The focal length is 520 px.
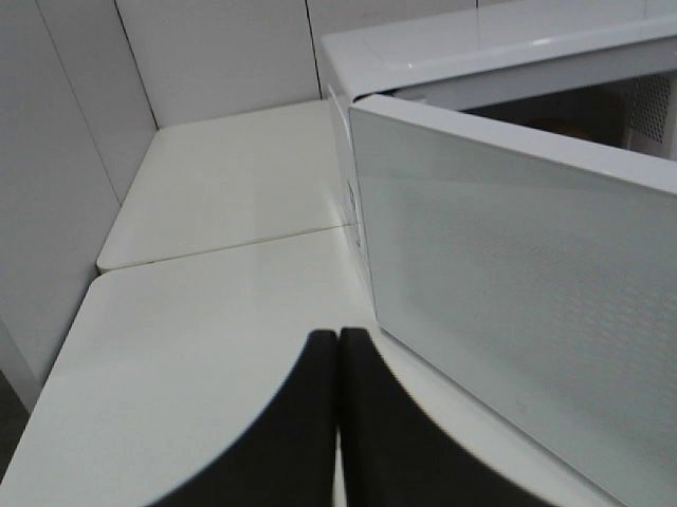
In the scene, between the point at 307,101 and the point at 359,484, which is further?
the point at 307,101

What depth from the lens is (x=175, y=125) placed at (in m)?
1.236

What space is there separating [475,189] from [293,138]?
2.532ft

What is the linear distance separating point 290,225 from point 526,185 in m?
0.507

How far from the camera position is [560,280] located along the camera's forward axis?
32.7 centimetres

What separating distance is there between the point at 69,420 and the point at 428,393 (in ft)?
1.163

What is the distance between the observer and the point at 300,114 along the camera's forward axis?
1203 millimetres

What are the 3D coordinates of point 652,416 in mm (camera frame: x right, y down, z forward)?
(186, 110, 311)

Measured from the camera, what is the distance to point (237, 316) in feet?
2.049

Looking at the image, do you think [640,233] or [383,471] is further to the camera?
[640,233]

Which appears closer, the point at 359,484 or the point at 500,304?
the point at 359,484

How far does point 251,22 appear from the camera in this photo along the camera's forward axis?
1.136m

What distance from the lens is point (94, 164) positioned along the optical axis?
2.753ft

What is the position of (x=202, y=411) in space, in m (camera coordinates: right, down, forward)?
(-0.130, 0.176, 0.509)

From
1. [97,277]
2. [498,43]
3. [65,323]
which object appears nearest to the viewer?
[498,43]

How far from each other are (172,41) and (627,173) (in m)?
1.072

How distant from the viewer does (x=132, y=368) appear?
576 millimetres

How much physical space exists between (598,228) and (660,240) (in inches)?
1.27

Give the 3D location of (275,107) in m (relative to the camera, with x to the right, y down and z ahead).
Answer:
(-0.146, -0.297, 1.255)

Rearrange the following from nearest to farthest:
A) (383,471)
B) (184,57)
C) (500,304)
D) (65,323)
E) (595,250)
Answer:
(383,471) < (595,250) < (500,304) < (65,323) < (184,57)

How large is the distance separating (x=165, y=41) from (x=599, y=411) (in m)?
1.090

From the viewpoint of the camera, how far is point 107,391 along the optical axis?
0.551m

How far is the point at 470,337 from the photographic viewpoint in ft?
1.412
